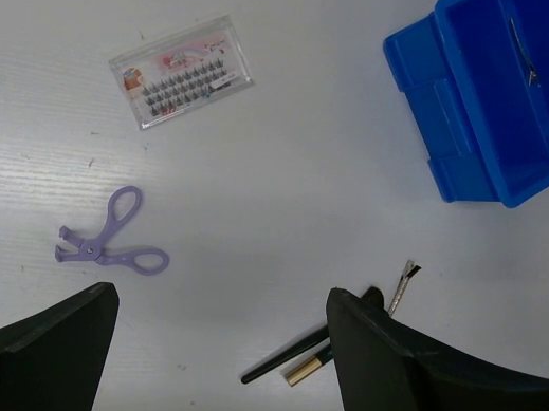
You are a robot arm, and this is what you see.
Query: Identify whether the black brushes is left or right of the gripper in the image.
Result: Right.
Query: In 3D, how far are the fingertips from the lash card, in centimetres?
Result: Approx. 29.0 centimeters.
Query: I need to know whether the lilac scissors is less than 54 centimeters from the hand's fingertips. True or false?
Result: True.
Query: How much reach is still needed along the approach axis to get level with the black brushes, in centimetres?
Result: Approx. 10.0 centimeters.
